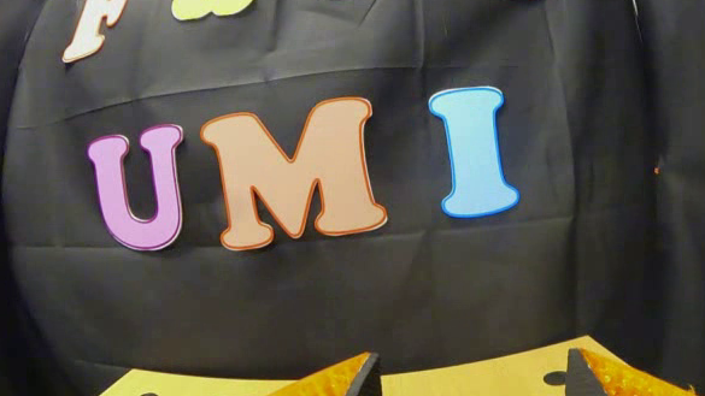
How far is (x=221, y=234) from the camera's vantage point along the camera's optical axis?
32.84 inches

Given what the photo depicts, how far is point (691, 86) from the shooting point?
0.72 metres

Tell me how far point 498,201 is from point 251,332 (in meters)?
0.64

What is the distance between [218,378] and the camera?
800 mm

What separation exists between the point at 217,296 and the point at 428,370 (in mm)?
503

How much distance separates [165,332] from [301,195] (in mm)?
508

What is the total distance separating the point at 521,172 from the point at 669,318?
0.68 metres

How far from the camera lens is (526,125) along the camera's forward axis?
2.717 feet

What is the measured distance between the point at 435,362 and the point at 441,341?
0.06m

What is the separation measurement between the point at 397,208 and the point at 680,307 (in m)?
0.84

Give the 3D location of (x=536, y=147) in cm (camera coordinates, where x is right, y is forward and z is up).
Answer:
(41.0, 82.2, 13.6)

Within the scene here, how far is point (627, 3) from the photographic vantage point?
0.85 metres

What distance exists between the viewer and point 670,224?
824mm

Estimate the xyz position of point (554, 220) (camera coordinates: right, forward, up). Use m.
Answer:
(0.445, 0.797, -0.055)

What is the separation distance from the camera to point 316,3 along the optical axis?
0.86 meters

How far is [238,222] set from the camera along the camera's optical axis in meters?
0.83

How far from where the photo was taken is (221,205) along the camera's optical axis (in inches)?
32.86

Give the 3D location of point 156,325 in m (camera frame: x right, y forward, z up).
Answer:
(-0.496, 0.826, -0.327)
